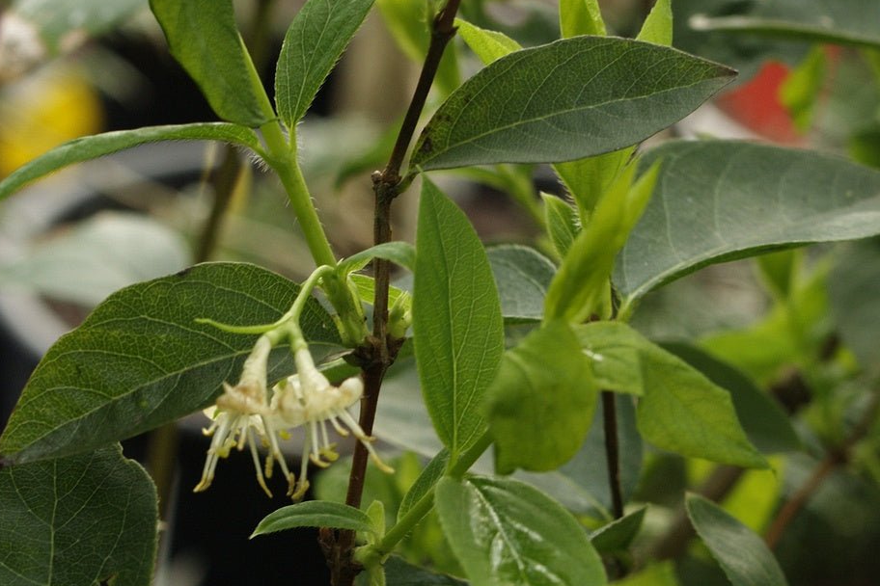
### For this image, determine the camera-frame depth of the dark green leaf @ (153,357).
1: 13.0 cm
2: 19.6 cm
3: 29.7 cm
3

